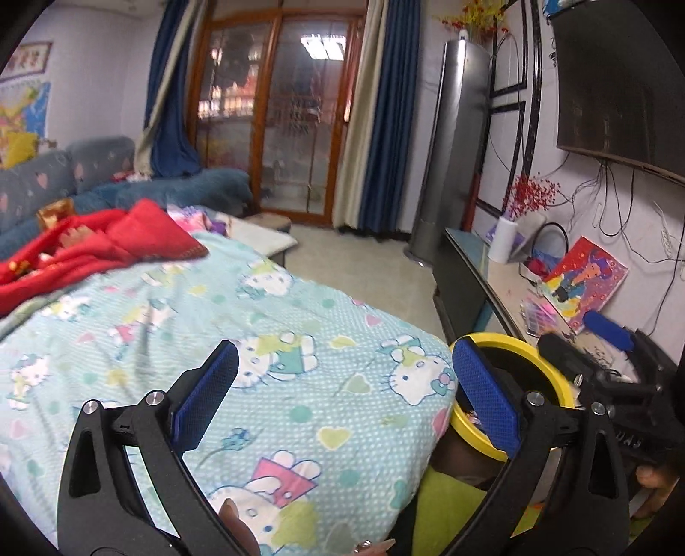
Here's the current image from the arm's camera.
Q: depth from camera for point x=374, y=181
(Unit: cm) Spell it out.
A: one hundred ninety-nine centimetres
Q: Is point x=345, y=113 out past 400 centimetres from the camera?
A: no
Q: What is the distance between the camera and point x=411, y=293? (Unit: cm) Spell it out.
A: one hundred fifty-five centimetres
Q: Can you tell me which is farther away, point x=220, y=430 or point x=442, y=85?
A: point x=442, y=85
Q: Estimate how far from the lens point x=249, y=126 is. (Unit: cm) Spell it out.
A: two hundred sixteen centimetres
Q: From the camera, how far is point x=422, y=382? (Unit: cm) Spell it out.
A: twenty-seven centimetres
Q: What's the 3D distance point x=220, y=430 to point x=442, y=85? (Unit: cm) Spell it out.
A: two hundred nine centimetres
